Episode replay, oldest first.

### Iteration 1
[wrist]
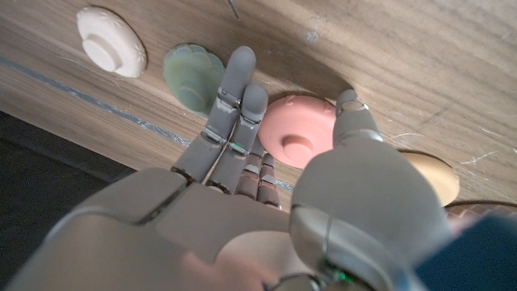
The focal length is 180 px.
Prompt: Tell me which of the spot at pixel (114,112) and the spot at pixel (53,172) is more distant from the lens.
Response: The spot at pixel (53,172).

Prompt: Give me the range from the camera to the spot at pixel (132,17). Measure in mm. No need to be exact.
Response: Roughly 139 mm.


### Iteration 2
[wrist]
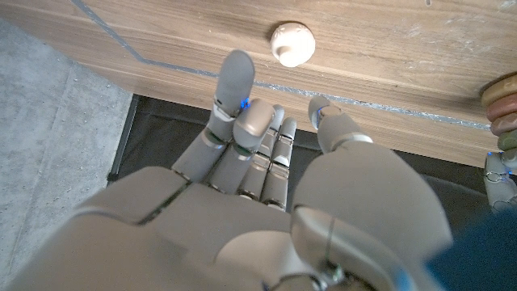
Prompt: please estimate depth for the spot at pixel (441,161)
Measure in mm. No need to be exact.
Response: Roughly 561 mm.


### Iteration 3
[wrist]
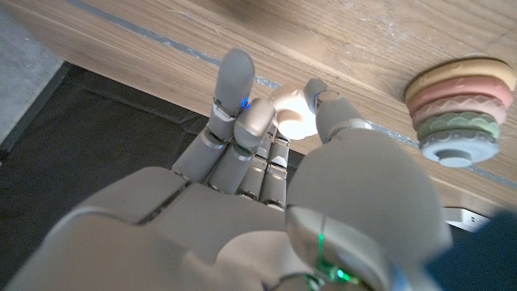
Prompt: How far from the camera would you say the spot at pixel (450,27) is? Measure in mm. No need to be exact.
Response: Roughly 173 mm.

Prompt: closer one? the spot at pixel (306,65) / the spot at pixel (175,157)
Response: The spot at pixel (306,65).

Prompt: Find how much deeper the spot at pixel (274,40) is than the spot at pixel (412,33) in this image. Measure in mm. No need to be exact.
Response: Roughly 56 mm.

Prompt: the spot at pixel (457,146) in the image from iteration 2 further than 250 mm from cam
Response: Yep.

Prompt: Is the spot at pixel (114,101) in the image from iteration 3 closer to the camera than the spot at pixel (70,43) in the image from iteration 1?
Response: Nope.

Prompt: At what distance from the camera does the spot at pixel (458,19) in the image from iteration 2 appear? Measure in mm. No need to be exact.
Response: Roughly 149 mm.

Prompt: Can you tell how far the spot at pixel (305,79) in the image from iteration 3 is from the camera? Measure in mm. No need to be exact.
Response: Roughly 290 mm.

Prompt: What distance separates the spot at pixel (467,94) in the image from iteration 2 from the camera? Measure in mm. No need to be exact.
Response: Roughly 236 mm.

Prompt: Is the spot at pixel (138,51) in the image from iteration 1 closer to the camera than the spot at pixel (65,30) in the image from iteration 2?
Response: Yep.

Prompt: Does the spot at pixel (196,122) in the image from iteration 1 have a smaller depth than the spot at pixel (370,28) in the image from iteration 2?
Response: Nope.

